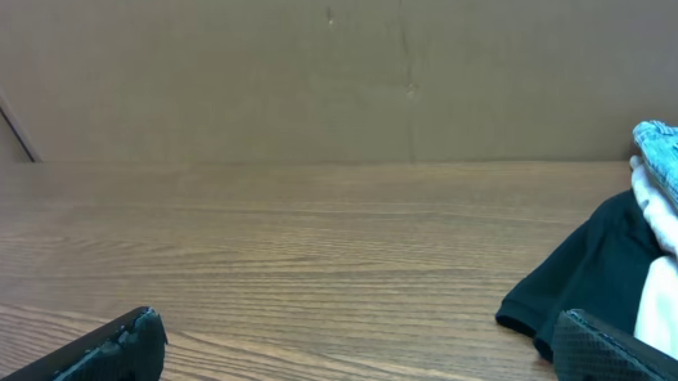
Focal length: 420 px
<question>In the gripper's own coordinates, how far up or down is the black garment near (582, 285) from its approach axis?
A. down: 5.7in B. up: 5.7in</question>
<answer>A. down: 5.7in</answer>
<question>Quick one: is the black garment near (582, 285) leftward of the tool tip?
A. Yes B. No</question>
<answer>B. No</answer>
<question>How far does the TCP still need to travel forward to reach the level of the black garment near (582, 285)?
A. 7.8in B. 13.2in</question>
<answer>A. 7.8in</answer>
